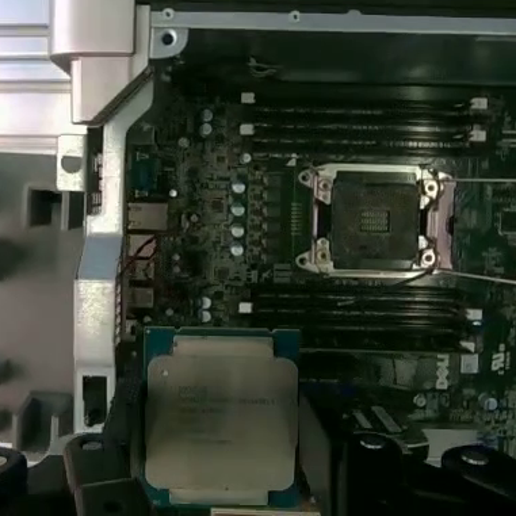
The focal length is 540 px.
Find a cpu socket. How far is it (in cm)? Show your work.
Location: (378, 224)
Edges: (309, 218), (446, 222)
Apparent span = √((446 − 309)² + (222 − 218)²) = 137 px
Actual span ≈ 8.8 cm
Distance = focal length × actual span / apparent span = 540 × 8.8 / 137 = 34.7 cm
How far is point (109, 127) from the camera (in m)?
0.229
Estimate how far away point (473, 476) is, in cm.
10.0
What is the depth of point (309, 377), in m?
0.364
